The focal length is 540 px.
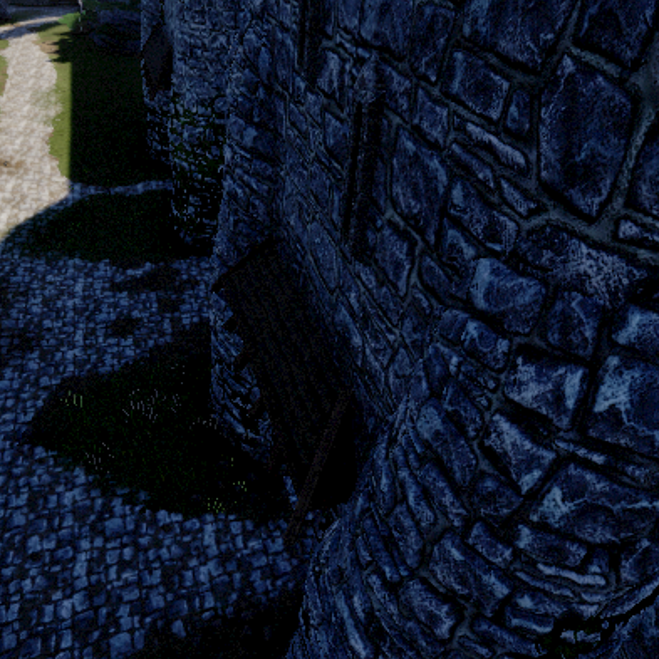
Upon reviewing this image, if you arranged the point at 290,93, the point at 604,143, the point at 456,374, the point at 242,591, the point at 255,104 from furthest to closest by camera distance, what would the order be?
the point at 242,591
the point at 255,104
the point at 290,93
the point at 456,374
the point at 604,143

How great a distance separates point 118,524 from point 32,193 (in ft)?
59.2

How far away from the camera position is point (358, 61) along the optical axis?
19.9ft

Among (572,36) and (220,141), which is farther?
(220,141)

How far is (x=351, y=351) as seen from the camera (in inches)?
295

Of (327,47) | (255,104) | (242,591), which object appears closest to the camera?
(327,47)

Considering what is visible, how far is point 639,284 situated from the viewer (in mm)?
3183

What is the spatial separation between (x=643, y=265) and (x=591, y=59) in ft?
3.92

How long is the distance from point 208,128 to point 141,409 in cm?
1078

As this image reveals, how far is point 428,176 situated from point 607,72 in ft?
6.62

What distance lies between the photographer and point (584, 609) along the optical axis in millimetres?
4144

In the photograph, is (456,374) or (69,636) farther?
(69,636)

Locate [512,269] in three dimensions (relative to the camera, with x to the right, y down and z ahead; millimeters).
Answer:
(1327, -423, 3938)

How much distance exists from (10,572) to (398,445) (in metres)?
10.2

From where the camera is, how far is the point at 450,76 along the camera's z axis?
445cm

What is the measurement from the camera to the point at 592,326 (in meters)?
3.35

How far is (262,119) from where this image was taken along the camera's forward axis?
9773 mm

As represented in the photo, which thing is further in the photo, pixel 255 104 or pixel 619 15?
pixel 255 104

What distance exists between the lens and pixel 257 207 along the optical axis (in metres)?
10.6

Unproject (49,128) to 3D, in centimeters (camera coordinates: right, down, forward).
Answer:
(-1552, -1102, 3056)

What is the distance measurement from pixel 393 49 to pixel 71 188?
78.6 feet

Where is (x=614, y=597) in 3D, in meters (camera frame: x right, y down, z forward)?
(2.26, 2.14, 4.11)

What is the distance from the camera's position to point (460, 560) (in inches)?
176
